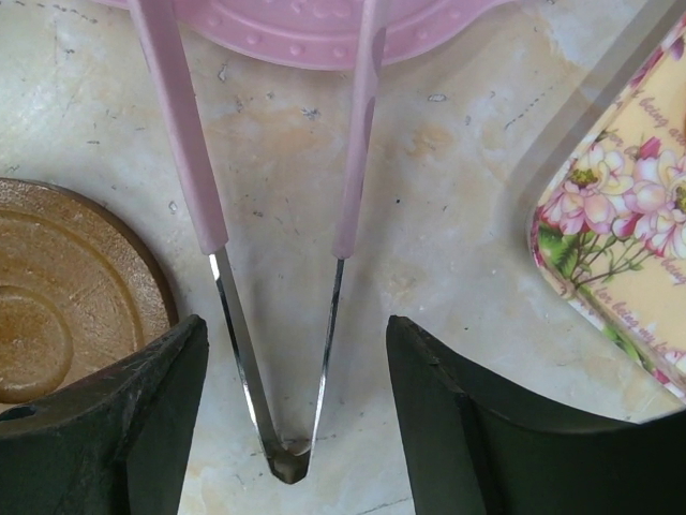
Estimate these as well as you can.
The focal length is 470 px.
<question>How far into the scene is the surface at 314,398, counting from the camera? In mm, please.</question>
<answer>about 169 millimetres</answer>
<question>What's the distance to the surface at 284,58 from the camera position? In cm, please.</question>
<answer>about 13.2 centimetres</answer>
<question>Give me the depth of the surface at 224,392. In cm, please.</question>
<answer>about 16.4 centimetres</answer>
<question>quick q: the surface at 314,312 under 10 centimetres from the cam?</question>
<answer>no</answer>
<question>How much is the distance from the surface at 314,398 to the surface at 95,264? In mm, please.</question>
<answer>about 88 millimetres</answer>
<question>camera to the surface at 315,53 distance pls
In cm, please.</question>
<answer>about 13.3 centimetres</answer>
